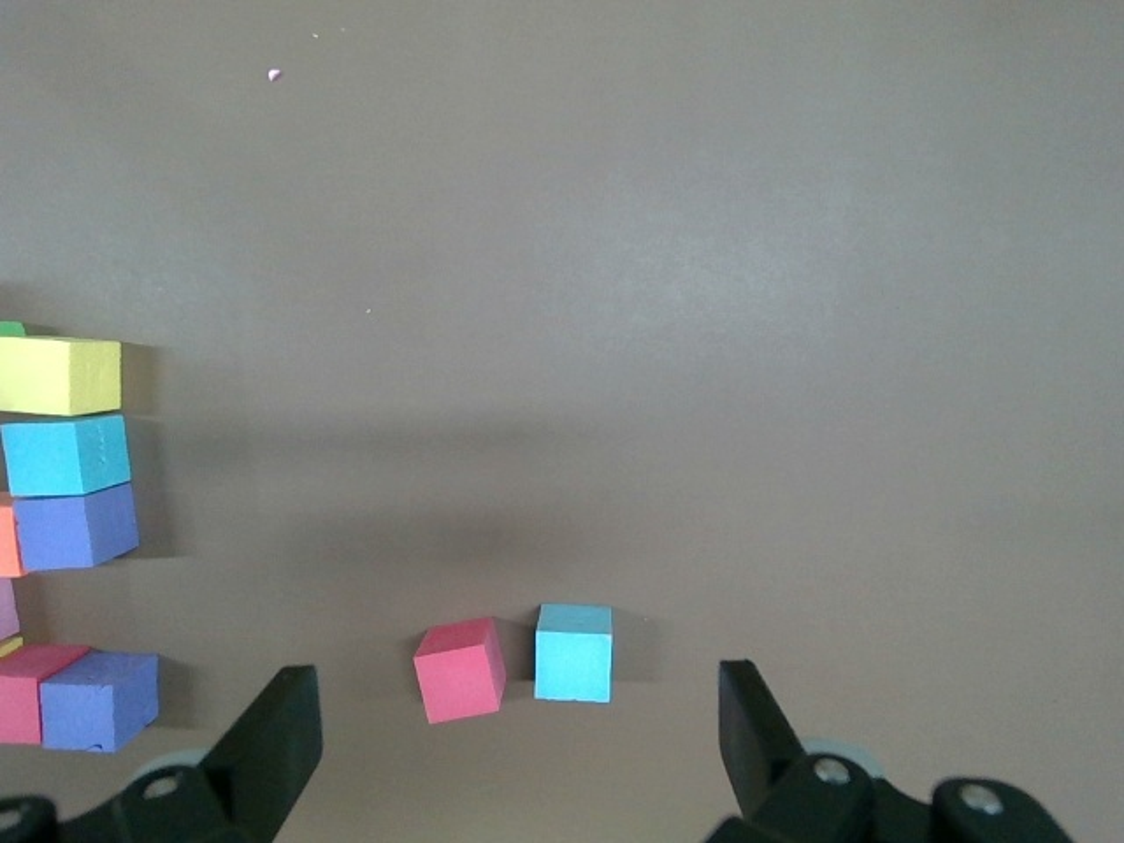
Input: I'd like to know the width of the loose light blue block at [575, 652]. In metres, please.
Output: 0.064 metres.
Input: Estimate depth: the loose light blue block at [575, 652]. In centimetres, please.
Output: 54.6 centimetres.
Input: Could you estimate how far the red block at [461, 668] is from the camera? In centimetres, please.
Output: 54.9 centimetres.
